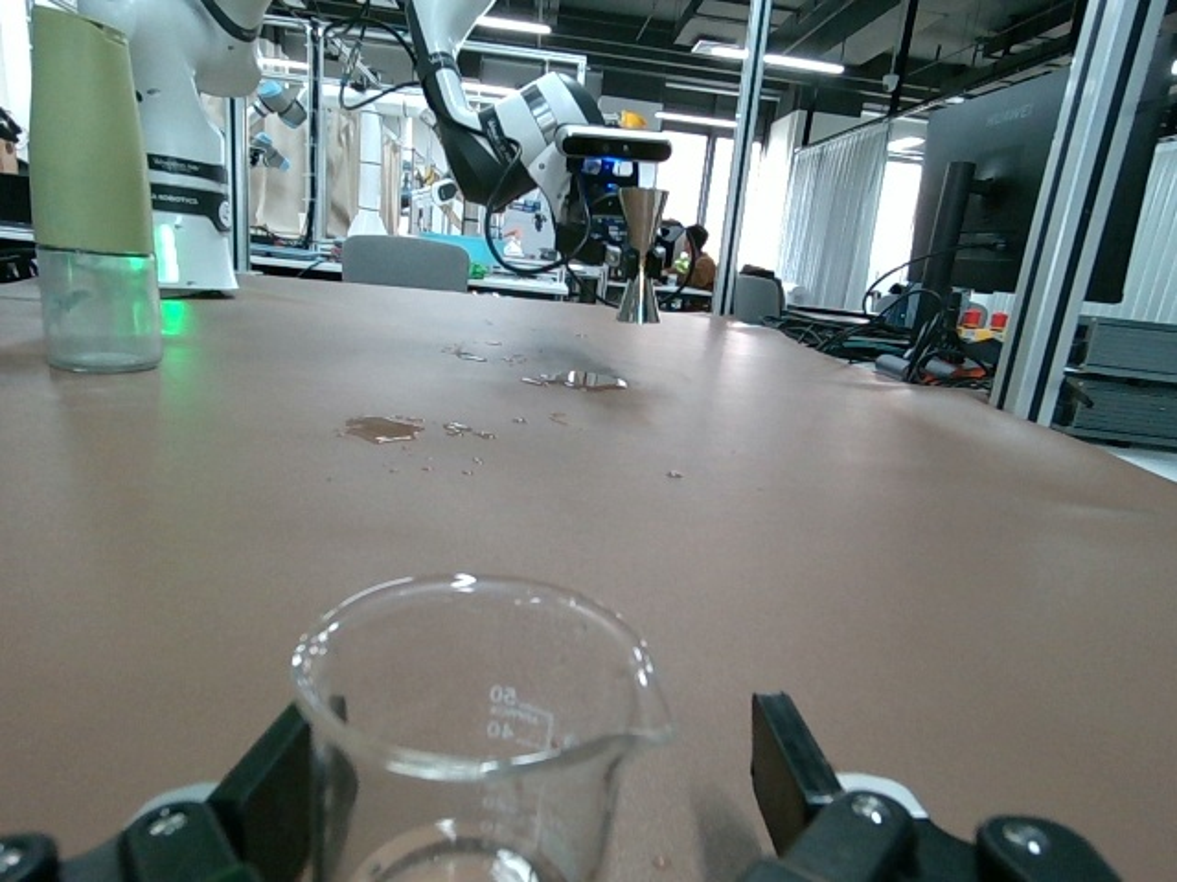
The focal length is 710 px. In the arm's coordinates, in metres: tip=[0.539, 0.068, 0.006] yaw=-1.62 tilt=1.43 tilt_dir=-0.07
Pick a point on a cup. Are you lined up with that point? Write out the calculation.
Cup: pixel (480, 708)
Spot straight below the gripper: (543, 723)
Offset right in the image ≈ -0.015 m
Offset up in the image ≈ 0.001 m
Image right, in the arm's axes = (cos(yaw), sin(yaw)) = (cos(-1.62), sin(-1.62)) = (-0.049, -0.999)
Image up, in the arm's axes = (-sin(yaw), cos(yaw)) = (0.999, -0.049)
Move = offset right * image right + offset up * image up = -0.015 * (-0.049, -0.999) + 0.001 * (0.999, -0.049) = (0.002, 0.015) m
Target = tip + move = (0.539, 0.068) + (0.002, 0.015) = (0.541, 0.083) m
Distance to move = sqrt(0.002^2 + 0.015^2) = 0.015 m
Lined up (within 0.02 m)? 0.015 < 0.02, so yes
